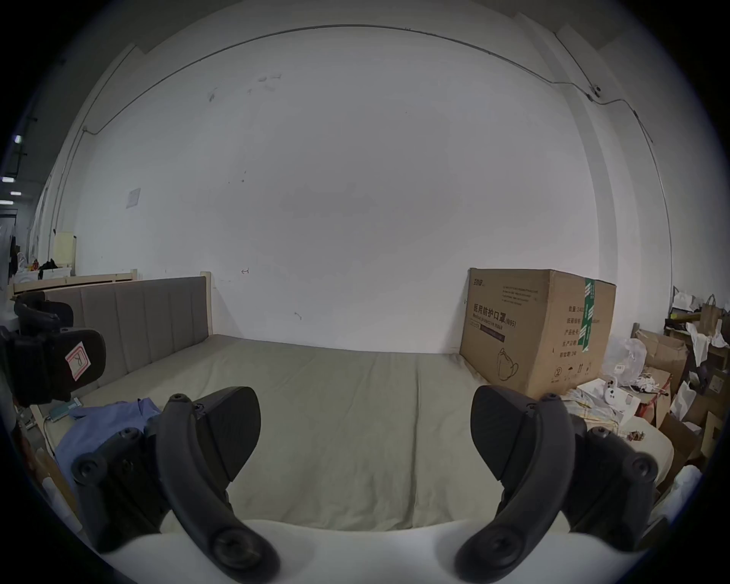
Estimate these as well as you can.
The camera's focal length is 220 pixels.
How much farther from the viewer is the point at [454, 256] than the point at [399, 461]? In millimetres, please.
The point at [454, 256] is 704 mm farther back.

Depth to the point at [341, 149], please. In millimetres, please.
I'd say 1034 mm.

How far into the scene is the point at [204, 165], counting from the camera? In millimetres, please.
It's 1020 mm away.

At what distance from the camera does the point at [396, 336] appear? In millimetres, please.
Estimated at 1140 mm.

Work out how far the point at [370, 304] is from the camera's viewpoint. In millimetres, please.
That's 1122 mm.

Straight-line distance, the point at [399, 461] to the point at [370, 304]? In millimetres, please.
Approximately 800 mm.

